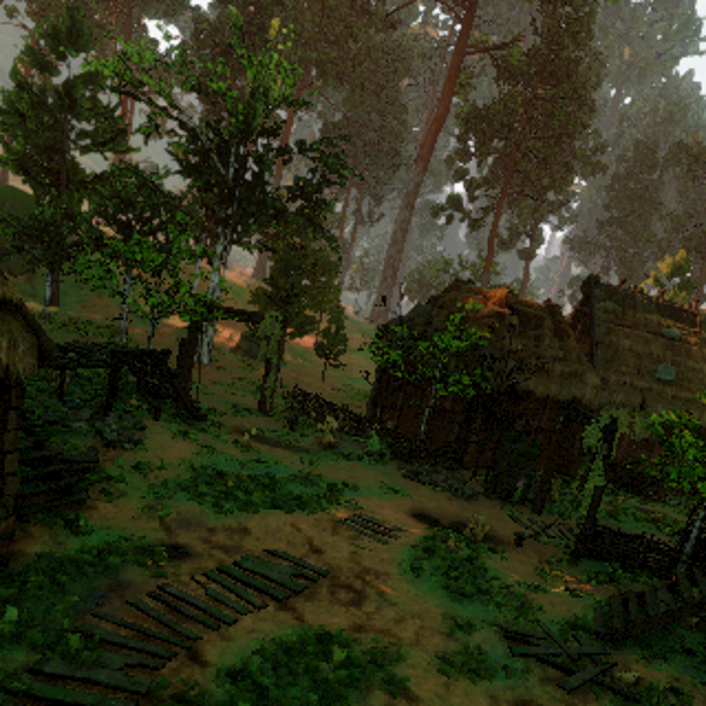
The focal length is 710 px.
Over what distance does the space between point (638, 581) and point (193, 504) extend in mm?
10928

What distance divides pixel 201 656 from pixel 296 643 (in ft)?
5.14

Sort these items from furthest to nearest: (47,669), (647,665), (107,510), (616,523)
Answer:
(616,523), (107,510), (647,665), (47,669)

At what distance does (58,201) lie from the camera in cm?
3575

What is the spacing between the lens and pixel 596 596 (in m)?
14.6

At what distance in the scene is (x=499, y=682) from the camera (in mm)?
10531

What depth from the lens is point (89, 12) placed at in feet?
189

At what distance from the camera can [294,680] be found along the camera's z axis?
9.53m

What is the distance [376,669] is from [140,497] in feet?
22.9

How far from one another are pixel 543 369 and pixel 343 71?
4846 centimetres

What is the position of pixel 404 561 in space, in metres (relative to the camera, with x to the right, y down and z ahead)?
(1.12, 4.49, 14.51)

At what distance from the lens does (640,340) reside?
30.5 meters

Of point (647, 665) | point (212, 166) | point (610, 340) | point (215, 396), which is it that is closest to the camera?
point (647, 665)

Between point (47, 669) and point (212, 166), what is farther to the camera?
point (212, 166)

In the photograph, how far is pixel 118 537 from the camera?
13231 millimetres

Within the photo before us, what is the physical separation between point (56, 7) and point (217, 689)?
58946 mm

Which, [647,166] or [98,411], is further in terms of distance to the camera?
[647,166]

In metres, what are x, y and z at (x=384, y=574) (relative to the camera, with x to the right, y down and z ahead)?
(0.66, 4.56, 13.84)

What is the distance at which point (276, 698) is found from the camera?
898cm

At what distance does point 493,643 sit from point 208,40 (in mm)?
54384

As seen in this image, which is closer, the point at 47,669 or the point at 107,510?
the point at 47,669

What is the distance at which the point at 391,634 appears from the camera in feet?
37.9

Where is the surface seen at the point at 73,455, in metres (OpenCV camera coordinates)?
(-6.14, 2.40, 16.05)
